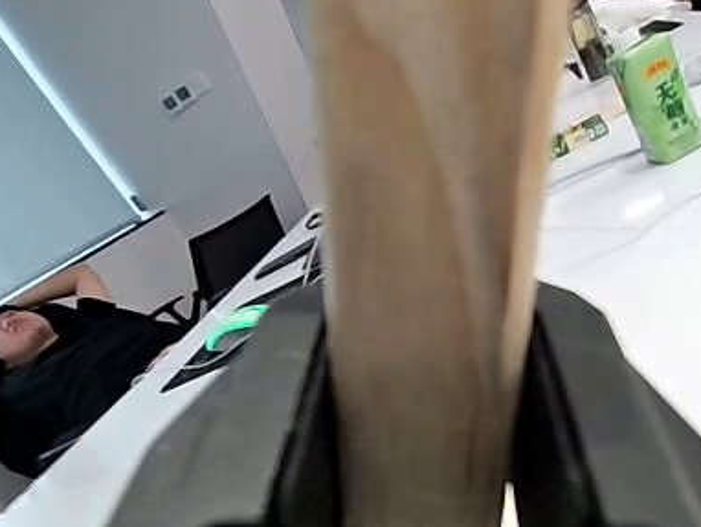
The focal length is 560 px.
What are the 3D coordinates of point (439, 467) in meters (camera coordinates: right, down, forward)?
(0.011, 0.026, 0.069)

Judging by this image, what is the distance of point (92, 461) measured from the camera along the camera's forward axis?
0.728 m

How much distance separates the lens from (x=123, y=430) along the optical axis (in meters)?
0.779

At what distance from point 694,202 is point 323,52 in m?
0.503

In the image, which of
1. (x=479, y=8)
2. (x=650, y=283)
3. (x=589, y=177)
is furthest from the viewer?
(x=589, y=177)

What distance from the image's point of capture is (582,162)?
0.718 metres

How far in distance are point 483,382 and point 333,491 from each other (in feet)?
0.079

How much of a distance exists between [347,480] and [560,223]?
0.569 m

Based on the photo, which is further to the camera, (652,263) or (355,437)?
(652,263)

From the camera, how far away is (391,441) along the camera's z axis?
6.9 cm

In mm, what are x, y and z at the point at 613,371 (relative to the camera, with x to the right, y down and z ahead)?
(30, 12, 60)

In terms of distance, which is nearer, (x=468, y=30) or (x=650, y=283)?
(x=468, y=30)

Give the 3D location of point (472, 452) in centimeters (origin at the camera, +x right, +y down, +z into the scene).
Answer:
(1.5, 2.3, 6.7)

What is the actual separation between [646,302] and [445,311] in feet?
1.226

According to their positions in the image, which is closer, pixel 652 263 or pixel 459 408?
pixel 459 408

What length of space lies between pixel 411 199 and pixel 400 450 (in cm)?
3.2

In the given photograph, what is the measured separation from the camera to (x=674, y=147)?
0.551 metres

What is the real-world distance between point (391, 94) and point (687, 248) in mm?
431

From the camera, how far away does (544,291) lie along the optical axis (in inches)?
2.99

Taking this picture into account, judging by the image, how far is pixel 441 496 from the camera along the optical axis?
0.231 ft

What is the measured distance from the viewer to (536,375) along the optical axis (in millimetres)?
64

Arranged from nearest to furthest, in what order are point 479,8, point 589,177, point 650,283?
point 479,8
point 650,283
point 589,177

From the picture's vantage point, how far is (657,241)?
43.9 centimetres
